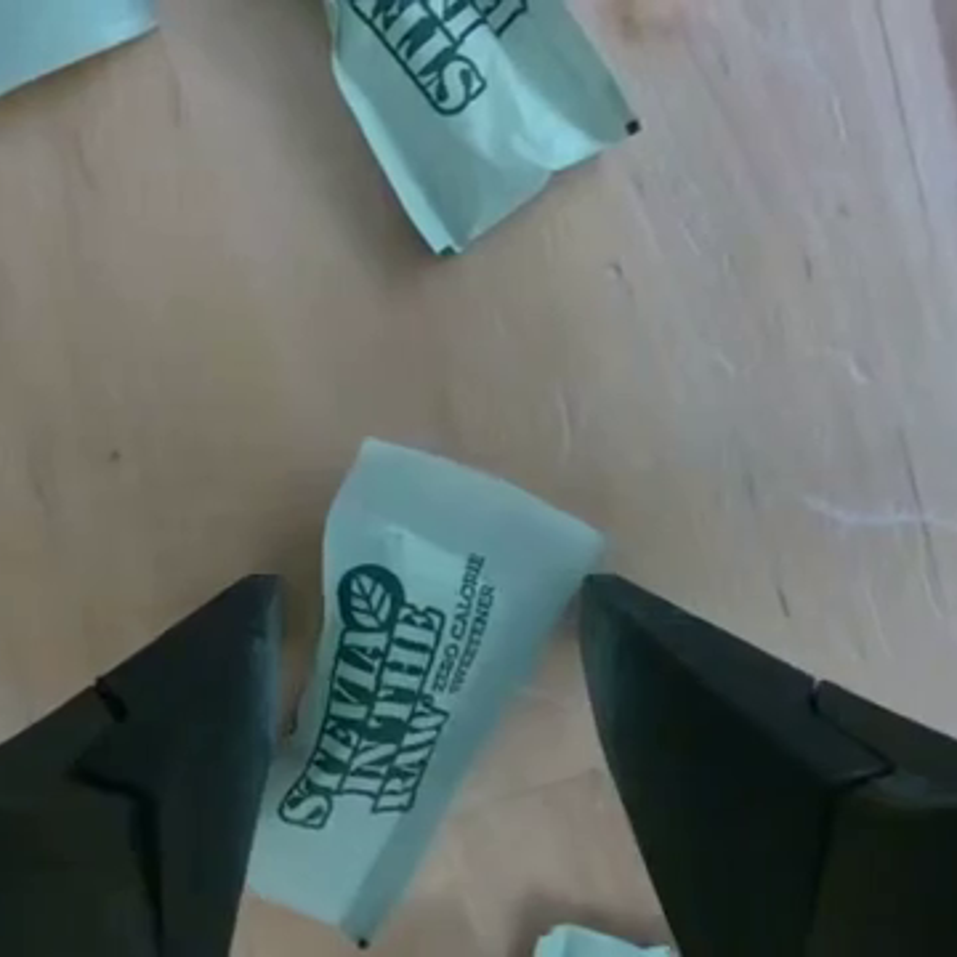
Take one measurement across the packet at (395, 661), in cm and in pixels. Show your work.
Actual size ≈ 6.1 cm
Edge pixels: (270, 897), (493, 479)
Apparent size = √((493 - 270)² + (897 - 479)²) = 474 px
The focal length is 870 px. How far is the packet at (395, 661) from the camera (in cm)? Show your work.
Distance from the camera = focal length × actual size / apparent size = 870 × 6.1 / 474 = 11.2 cm
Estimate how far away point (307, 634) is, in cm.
10.8
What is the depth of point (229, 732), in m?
0.08
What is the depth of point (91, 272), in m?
0.10
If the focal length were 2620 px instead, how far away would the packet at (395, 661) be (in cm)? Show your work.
Distance from the camera = focal length × actual size / apparent size = 2620 × 6.1 / 474 = 33.7 cm
